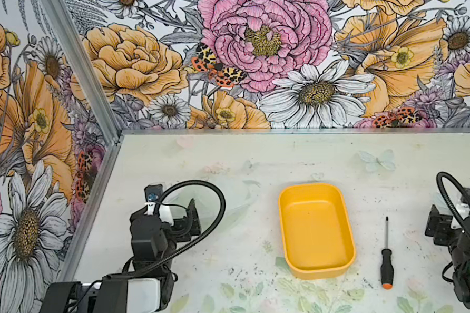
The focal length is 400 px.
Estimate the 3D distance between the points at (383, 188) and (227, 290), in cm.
49.9
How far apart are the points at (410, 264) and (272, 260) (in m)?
0.33
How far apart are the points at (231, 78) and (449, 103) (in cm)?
65.5
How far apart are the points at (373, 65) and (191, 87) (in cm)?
52.0
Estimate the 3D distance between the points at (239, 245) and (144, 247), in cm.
32.1
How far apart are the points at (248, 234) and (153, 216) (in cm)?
31.8
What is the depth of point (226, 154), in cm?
119.3
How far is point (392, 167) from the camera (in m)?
1.16
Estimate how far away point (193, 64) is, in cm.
109.8
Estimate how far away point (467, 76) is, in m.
1.14
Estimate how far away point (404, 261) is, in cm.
96.6
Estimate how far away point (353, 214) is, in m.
1.04
